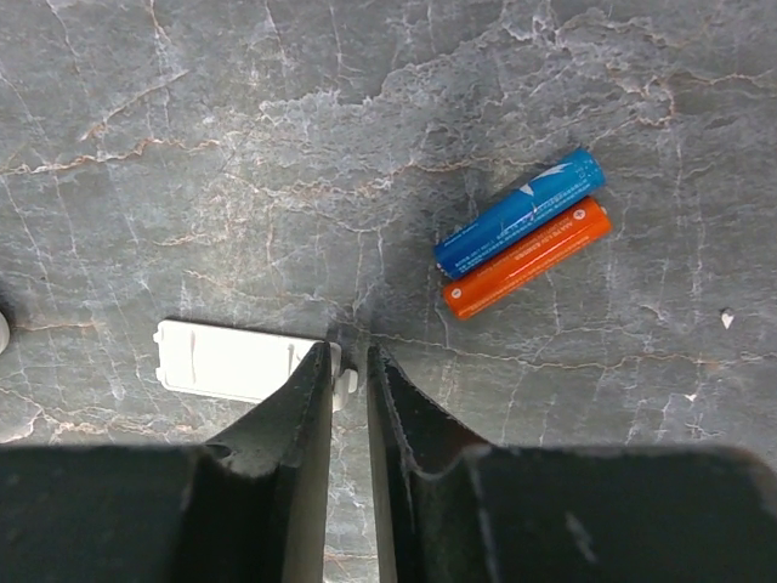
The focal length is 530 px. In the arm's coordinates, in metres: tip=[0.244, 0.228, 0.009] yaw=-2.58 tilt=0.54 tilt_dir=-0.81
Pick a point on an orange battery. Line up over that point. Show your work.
Orange battery: pixel (582, 225)
Going straight down, the gripper lands at: (351, 346)
Gap right in the picture ≈ 0.056 m
Gap up in the picture ≈ 0.040 m
Picture right, in the arm's axes = (cos(yaw), sin(yaw)) = (cos(-2.58), sin(-2.58)) = (-0.846, -0.533)
Picture up, in the arm's axes = (-sin(yaw), cos(yaw)) = (0.533, -0.846)
Move = gap right * picture right + gap up * picture up = 0.056 * (-0.846, -0.533) + 0.040 * (0.533, -0.846) = (-0.026, -0.064) m
Target = tip + move = (0.244, 0.228) + (-0.026, -0.064) = (0.218, 0.164) m
Distance to move = sqrt((-0.026)^2 + (-0.064)^2) = 0.069 m
Lined up to begin with (within 0.02 m)? 0.069 >= 0.02, so no
